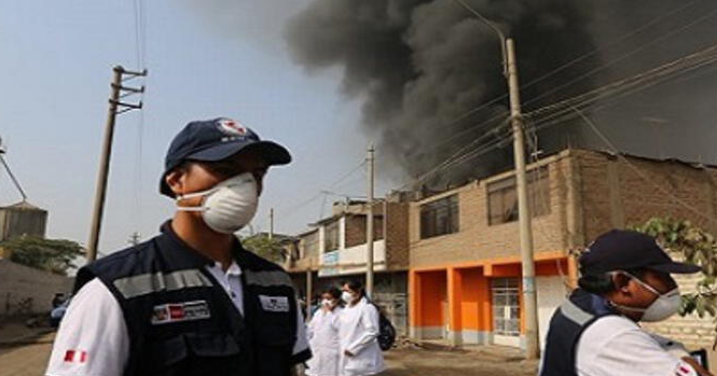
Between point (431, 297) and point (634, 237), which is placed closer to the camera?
point (634, 237)

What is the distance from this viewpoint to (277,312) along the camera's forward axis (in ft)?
5.41

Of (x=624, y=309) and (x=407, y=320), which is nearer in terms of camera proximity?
(x=624, y=309)

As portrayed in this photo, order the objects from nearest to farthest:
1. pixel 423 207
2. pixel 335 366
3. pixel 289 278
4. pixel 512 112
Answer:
1. pixel 289 278
2. pixel 335 366
3. pixel 512 112
4. pixel 423 207

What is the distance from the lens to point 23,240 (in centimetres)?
4356

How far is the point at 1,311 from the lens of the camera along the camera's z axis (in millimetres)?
25643

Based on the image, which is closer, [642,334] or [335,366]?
[642,334]

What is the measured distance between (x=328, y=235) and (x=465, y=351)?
14.8 meters

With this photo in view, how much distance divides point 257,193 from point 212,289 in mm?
339

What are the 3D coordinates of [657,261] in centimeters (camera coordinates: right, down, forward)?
(101, 25, 193)

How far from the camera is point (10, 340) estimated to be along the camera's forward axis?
17707 millimetres

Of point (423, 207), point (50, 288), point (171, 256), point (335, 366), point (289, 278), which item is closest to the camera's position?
point (171, 256)

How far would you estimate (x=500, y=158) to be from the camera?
24519 mm

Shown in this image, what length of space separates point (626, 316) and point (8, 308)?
30.3 metres

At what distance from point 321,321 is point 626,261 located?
6.33 meters

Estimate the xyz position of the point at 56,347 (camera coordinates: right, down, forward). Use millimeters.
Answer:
(-654, 348, 1271)

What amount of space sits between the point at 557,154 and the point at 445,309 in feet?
31.1

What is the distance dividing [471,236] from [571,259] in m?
5.36

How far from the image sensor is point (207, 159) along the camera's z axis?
159 centimetres

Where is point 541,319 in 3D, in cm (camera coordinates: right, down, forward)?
(575, 413, 1789)

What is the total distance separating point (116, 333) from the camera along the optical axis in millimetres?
1296

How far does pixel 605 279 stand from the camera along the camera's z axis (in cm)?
194

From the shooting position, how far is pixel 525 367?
13723 mm
